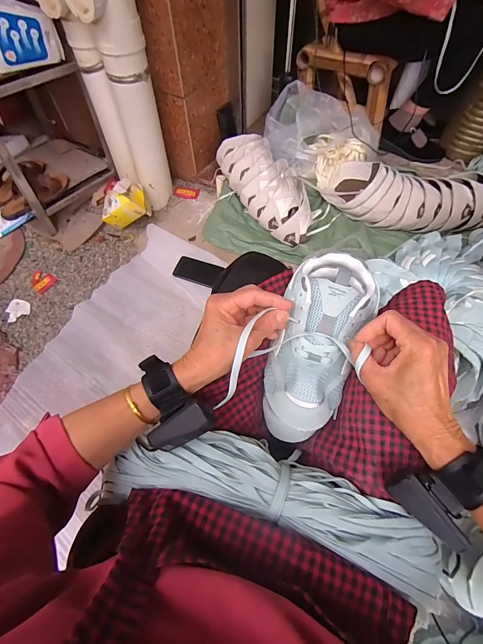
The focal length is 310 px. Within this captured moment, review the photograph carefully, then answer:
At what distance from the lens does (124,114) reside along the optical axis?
894 mm

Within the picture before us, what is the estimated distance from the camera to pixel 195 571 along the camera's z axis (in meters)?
0.236

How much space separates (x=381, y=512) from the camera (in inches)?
12.37

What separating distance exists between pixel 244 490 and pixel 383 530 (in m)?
0.134

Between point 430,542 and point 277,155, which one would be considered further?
point 277,155

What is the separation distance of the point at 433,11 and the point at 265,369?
0.941m

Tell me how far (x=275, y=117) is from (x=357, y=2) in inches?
13.66

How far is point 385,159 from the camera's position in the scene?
3.640ft

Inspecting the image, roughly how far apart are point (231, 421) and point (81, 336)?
2.296ft

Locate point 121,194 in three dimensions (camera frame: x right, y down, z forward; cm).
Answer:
(-37.6, -39.9, 98.8)

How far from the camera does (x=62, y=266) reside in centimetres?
103.4

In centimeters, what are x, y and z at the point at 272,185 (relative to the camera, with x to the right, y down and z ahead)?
(8.5, -37.6, 87.0)

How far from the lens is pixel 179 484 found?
0.329 m

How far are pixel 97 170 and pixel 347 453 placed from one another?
127.6 cm

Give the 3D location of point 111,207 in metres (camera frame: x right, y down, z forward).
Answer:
(-0.435, -0.383, 1.051)

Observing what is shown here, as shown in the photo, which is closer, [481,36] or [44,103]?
[481,36]

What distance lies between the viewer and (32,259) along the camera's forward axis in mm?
1053

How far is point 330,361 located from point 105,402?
25.3cm

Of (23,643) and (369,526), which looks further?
(369,526)

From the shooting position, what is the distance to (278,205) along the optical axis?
871 millimetres

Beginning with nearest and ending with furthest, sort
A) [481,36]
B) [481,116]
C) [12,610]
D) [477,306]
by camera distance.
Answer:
[12,610], [477,306], [481,36], [481,116]

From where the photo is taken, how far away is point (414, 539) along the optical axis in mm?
304

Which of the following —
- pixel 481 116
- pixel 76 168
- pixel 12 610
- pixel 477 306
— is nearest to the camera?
pixel 12 610
